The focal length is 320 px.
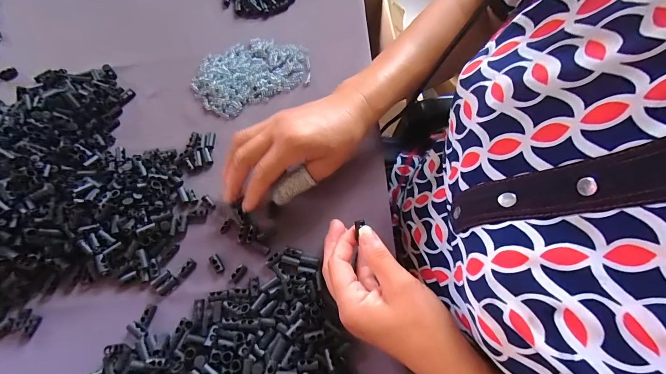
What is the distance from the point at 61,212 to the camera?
301 mm

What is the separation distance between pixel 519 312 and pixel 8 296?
16.60 inches

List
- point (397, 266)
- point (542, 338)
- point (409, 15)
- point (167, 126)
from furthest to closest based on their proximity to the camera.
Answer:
point (409, 15) > point (167, 126) > point (397, 266) > point (542, 338)

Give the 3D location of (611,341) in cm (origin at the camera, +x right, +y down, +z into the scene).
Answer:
(13.7, 7.6, 15.6)

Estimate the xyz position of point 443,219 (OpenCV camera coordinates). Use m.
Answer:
(0.103, 0.030, 0.296)

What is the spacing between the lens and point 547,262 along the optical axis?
18.0 cm

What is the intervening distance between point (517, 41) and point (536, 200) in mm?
117

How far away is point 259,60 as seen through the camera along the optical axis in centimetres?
39.9

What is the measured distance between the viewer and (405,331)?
0.734ft

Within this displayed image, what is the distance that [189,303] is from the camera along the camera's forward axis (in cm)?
30.1

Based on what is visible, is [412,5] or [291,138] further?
[412,5]

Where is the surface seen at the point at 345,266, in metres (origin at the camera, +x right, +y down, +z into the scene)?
(0.010, 0.065, 0.260)

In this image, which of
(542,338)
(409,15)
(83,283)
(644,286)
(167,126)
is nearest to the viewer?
(644,286)

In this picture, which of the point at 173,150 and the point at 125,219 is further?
the point at 173,150

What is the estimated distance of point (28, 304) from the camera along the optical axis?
0.30 meters

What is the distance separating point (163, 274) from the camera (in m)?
0.30

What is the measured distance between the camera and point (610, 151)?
168 millimetres

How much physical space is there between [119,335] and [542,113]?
386mm

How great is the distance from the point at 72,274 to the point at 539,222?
0.40 m

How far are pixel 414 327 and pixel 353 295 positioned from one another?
0.05 meters

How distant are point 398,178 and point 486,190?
8.87 inches

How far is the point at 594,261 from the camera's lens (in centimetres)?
16.7

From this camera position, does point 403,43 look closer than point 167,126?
Yes
